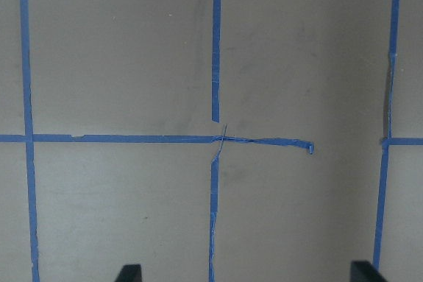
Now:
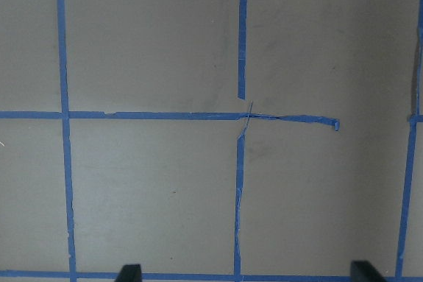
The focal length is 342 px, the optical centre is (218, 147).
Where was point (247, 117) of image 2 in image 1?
[221, 140]
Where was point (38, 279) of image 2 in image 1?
out of view
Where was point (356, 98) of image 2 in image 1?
[330, 121]
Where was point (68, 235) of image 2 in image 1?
[32, 265]
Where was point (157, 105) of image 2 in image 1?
[127, 128]
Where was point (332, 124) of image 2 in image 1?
[307, 147]
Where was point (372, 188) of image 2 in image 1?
[347, 211]
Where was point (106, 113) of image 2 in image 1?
[73, 136]
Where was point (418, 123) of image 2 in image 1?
[390, 146]
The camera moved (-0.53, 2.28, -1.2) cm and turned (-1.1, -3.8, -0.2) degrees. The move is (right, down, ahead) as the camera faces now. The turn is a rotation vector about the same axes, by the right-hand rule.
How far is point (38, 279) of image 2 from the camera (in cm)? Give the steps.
Same point in image 1: out of view, so can't triangulate
Depth ≈ 50.3 cm
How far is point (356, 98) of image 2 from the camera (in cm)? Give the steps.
Same point in image 1: (330, 121)
Lens distortion: small
With the camera's turn undone = (330, 121) rotated by (1.1, 3.8, 0.2) degrees = (356, 114)
Disparity in y = 114 - 98 = 16 px
Pixels from centre = 114 - 147 = -33 px
Depth = (focal length * move down - pixels from centre * move ahead) / disparity = (342 * 2.28 - (-33) * (-1.2)) / 16 = (779.76 - 39.6) / 16 = 740.16 / 16 = 46.3 cm
